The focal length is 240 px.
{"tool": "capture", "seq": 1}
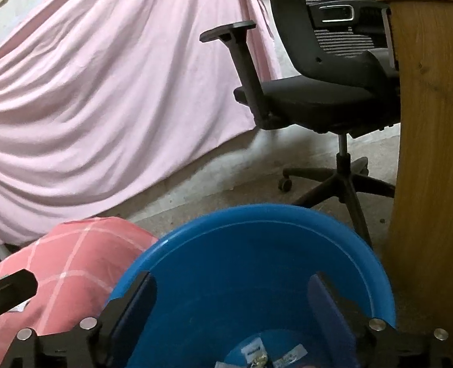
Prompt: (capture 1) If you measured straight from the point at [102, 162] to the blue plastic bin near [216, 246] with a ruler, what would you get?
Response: Roughly 34.1 in.

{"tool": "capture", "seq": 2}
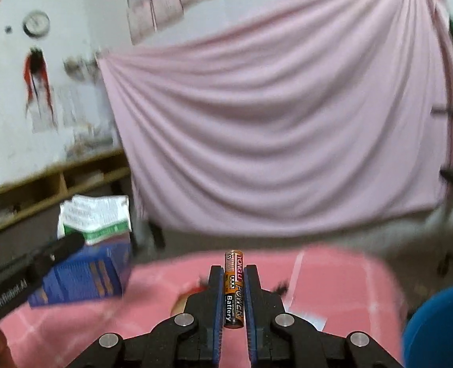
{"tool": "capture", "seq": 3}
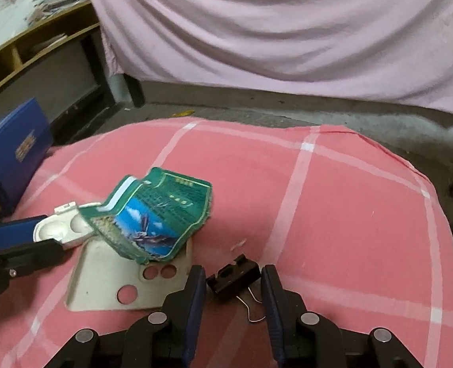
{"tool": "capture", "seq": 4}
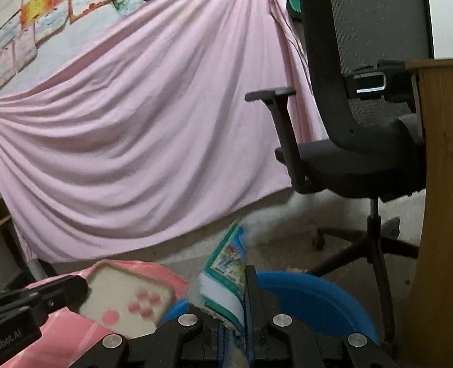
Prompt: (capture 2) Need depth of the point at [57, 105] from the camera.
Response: Roughly 46.4 in.

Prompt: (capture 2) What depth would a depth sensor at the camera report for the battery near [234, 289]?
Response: Roughly 4.2 in.

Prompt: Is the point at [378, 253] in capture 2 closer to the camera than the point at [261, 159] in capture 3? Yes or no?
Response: No.

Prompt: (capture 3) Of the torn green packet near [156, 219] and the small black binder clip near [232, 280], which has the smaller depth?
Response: The small black binder clip.

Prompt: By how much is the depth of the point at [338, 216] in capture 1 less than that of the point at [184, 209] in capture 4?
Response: 11.3 in.

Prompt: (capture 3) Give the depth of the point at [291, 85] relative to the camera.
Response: Roughly 33.2 in.

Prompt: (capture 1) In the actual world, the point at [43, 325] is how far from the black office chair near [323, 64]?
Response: Roughly 20.7 in.

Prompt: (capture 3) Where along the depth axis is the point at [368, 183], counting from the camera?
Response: Roughly 5.8 in.

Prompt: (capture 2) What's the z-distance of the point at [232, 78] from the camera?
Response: Roughly 39.3 in.

